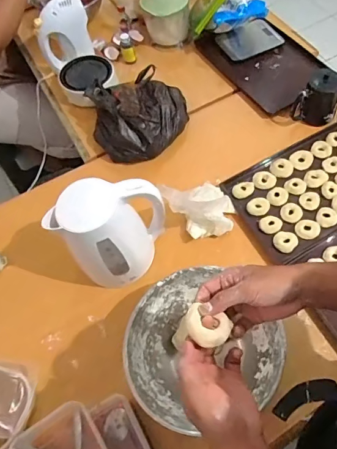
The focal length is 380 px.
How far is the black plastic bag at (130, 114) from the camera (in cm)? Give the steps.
Edge pixels: (93, 133), (187, 106)
Real size: about 23.8 cm
Size in pixels = sqrt((187 - 93)^2 + (133 - 106)^2) = 98 px
Depth = focal length * real size / size in pixels = 380 * 23.8 / 98 = 92.3 cm
